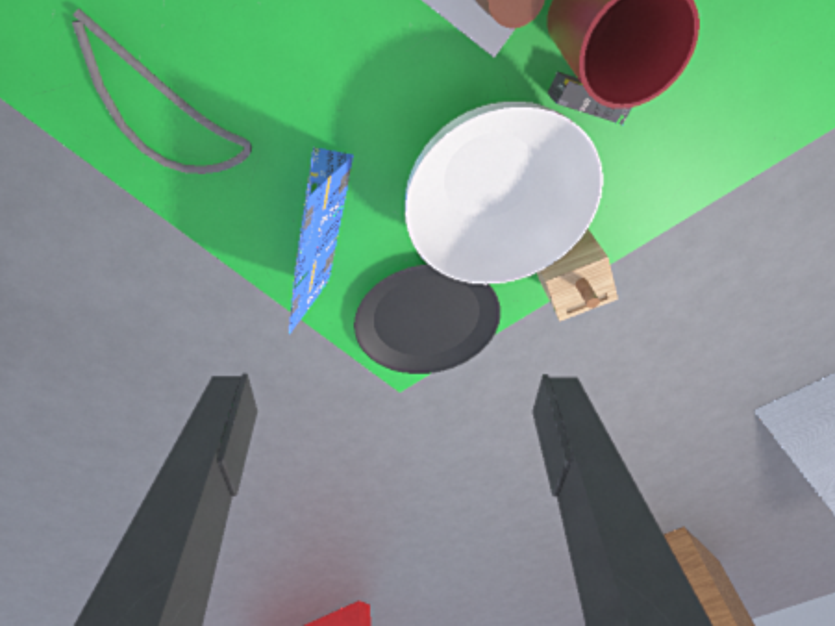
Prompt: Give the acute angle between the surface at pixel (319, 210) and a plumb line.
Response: 22 deg

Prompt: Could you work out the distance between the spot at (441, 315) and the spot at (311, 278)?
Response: 17.4 cm

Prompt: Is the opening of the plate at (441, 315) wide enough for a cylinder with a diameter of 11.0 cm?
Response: yep

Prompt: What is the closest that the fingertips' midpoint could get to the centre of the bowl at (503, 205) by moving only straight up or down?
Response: 16.9 cm

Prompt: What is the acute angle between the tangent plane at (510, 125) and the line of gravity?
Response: 60 deg

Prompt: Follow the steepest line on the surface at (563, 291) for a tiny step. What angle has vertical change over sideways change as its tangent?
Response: 0 deg

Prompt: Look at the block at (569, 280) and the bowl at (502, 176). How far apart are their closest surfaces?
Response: 1.1 cm

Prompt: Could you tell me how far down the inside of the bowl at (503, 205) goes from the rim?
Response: 5.3 cm

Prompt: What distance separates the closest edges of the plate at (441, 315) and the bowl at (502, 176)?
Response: 2.4 cm

